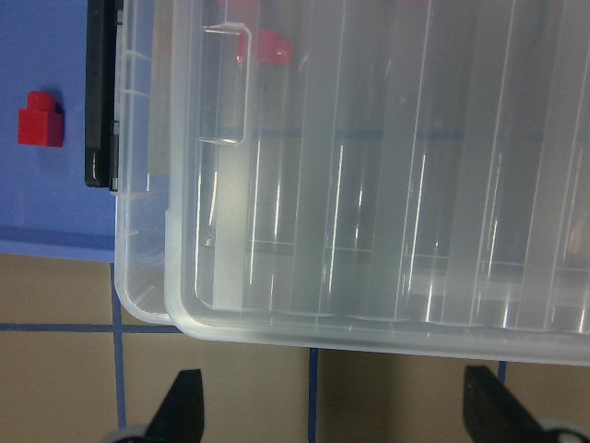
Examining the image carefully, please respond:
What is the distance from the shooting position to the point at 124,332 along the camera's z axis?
51.6cm

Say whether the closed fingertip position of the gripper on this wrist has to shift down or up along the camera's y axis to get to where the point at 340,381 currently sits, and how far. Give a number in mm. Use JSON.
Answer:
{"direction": "down", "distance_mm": 138}

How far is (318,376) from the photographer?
527 mm

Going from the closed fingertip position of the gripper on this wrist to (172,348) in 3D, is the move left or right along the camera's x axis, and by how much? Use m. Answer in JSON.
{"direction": "left", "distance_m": 0.164}

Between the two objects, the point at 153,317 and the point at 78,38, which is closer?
the point at 153,317

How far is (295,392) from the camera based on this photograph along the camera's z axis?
0.530 metres

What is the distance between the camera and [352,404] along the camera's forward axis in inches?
21.02

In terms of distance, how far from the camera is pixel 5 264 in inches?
19.62

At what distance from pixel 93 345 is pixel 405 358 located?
1.246 ft

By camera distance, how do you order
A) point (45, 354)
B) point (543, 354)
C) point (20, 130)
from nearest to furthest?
point (543, 354) < point (20, 130) < point (45, 354)

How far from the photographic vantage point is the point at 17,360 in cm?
52.0

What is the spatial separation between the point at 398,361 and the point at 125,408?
1.127 feet

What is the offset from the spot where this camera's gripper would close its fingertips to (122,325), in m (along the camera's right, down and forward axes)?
(-0.223, 0.065, 0.354)

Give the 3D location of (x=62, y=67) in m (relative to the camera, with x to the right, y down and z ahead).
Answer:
(-0.257, -0.169, 0.465)

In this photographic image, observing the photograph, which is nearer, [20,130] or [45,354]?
[20,130]

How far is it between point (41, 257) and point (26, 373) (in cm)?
15.1

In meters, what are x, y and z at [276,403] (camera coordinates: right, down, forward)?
(-0.027, 0.225, 0.532)

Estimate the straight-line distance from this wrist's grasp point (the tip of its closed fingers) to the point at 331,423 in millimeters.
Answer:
425

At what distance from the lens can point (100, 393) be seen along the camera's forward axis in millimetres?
528

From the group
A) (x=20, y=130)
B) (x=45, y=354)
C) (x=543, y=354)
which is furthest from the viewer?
(x=45, y=354)

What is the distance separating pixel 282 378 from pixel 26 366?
1.030 ft

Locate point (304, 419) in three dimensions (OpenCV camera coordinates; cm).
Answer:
(0.9, 24.6, 53.6)

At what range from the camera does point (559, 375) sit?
533 mm

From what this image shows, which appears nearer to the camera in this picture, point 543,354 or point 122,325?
point 543,354

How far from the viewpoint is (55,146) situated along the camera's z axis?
46.6 centimetres

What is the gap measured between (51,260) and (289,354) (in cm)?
30.3

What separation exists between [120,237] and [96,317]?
0.797ft
